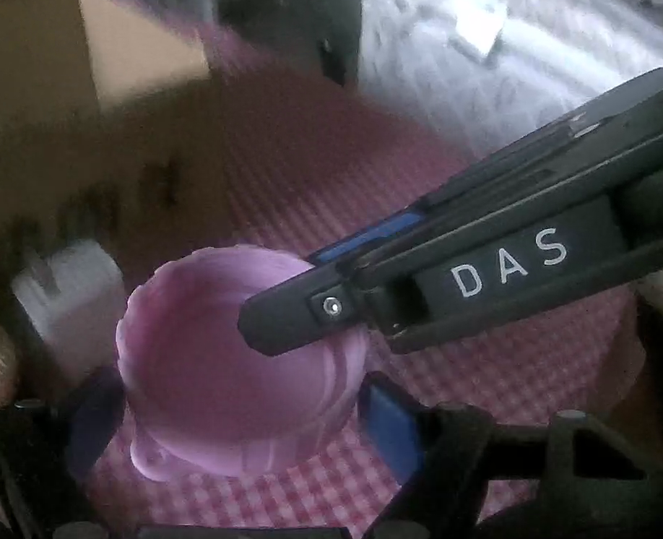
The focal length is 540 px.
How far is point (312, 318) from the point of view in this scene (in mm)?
143

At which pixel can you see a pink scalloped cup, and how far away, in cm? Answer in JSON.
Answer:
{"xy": [240, 383], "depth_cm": 15.1}

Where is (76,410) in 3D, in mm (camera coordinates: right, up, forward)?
(-54, -31, 105)

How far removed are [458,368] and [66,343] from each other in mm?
171

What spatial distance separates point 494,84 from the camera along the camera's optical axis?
604 mm

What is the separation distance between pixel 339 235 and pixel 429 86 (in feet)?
1.517

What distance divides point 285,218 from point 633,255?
0.242 meters

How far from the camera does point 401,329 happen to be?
104mm

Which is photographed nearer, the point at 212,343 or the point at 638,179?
the point at 638,179

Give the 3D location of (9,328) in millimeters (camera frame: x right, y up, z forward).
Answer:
(-147, -29, 218)

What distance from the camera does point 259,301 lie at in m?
0.149

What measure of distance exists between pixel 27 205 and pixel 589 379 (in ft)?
0.865

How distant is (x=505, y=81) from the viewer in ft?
1.935

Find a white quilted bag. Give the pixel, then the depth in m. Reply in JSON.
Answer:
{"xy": [493, 50], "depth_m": 0.577}

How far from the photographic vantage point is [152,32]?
247mm

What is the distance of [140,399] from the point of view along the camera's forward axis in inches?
5.31

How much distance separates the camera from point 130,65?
29.4cm

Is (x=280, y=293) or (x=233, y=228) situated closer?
(x=280, y=293)

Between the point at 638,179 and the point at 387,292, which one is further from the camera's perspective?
the point at 387,292
